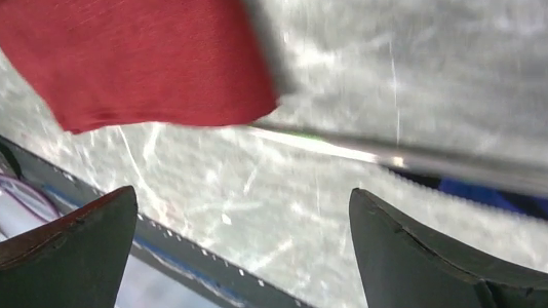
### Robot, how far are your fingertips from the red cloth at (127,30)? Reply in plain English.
Distance from the claw tips to the red cloth at (127,30) is estimated at 12.2 cm.

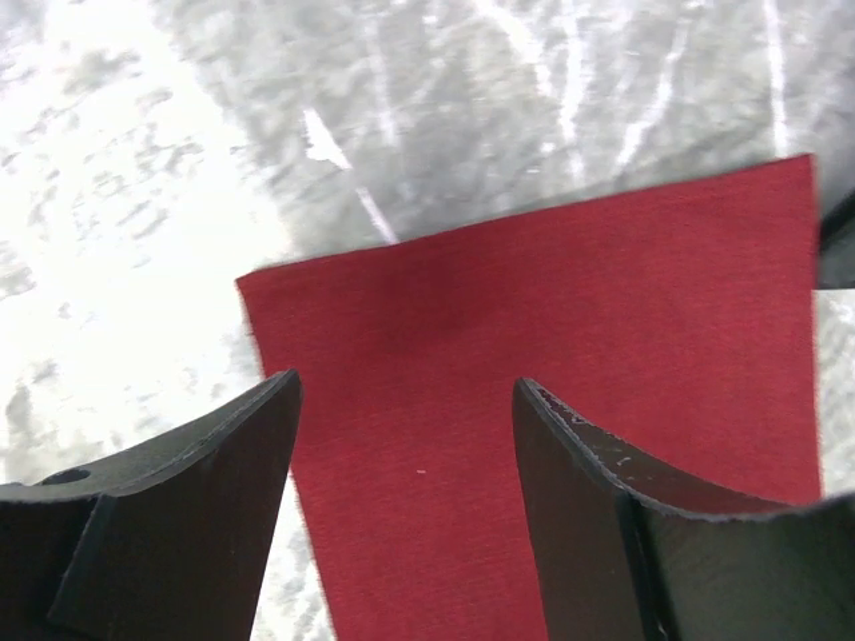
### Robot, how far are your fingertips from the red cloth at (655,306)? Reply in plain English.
Distance from the claw tips to the red cloth at (655,306) is estimated at 14.7 cm.

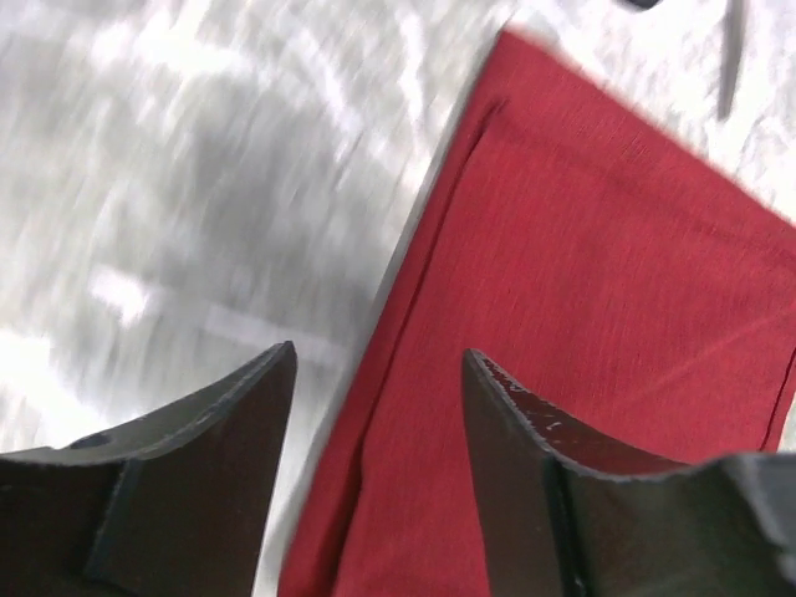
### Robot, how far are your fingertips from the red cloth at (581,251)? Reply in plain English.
Distance from the claw tips to the red cloth at (581,251) is estimated at 12.5 cm.

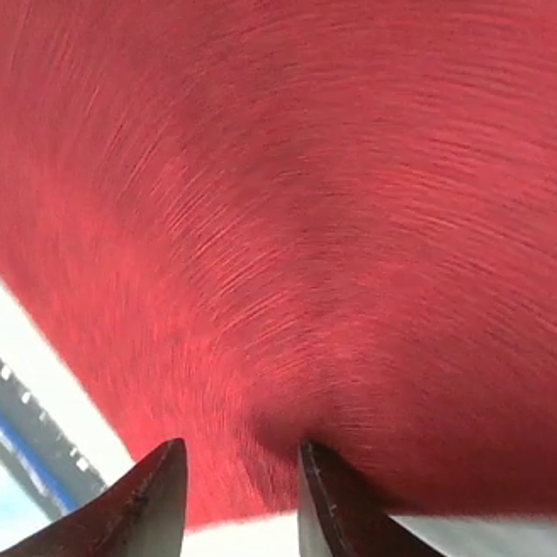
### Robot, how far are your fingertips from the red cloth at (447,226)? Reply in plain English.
Distance from the claw tips to the red cloth at (447,226) is estimated at 7.5 cm.

